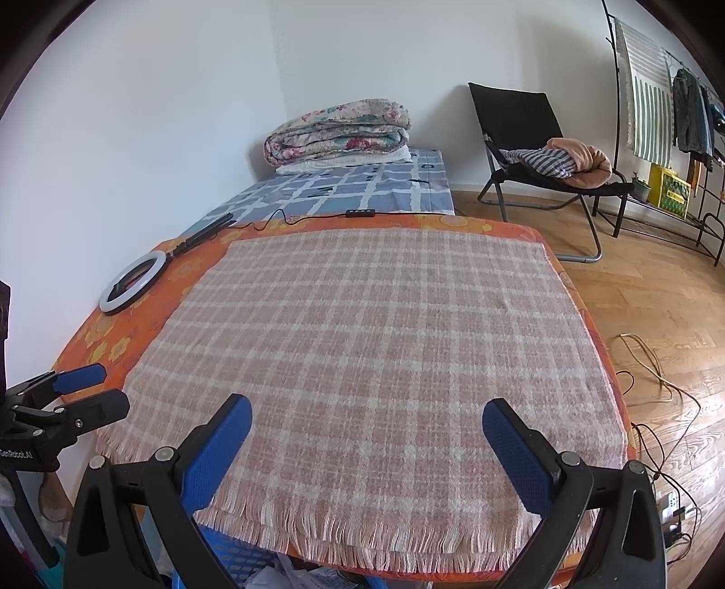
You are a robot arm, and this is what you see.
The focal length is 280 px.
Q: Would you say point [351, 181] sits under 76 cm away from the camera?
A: No
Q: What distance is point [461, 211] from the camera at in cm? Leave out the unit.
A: 138.3
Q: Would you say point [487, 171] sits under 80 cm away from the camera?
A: No
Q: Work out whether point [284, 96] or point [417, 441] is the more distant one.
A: point [284, 96]
